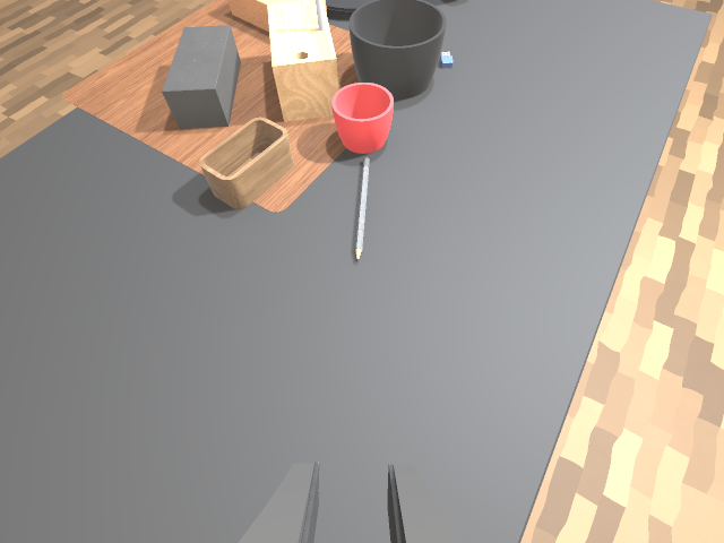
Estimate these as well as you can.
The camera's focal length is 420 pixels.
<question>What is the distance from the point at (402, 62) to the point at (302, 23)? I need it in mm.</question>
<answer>139 mm</answer>
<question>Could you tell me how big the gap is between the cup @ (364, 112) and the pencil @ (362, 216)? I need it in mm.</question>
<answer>11 mm</answer>
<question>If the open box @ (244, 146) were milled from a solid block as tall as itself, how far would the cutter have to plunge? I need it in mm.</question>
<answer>40 mm</answer>
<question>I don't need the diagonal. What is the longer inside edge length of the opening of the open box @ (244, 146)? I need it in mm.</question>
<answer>87 mm</answer>
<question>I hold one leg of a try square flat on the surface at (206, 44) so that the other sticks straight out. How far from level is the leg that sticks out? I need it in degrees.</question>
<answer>90°</answer>
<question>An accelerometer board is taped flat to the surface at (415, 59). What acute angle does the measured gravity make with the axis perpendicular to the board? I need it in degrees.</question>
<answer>87°</answer>
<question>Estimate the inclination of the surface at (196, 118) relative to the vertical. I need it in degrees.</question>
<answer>0°</answer>
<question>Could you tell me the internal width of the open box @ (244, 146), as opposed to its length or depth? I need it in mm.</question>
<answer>43 mm</answer>
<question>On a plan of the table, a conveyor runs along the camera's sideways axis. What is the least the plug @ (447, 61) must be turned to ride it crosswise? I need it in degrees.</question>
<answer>3°</answer>
